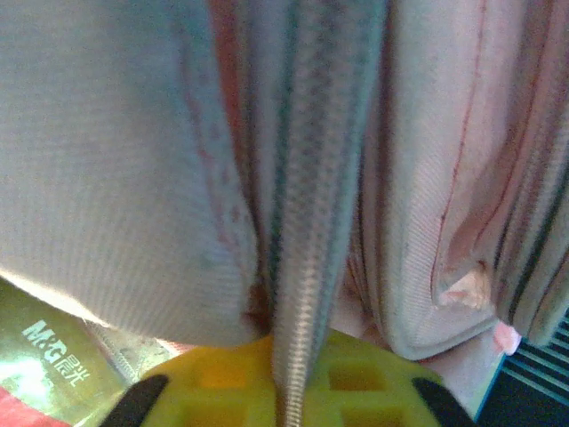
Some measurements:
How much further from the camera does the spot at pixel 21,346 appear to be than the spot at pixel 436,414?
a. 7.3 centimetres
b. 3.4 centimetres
b
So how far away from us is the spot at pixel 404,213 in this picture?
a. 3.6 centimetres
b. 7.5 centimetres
b
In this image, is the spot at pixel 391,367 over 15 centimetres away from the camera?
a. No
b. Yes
a
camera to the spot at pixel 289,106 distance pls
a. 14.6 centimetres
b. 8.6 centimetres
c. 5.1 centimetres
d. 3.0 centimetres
c
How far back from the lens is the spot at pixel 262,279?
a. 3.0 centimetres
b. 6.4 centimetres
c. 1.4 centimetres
b
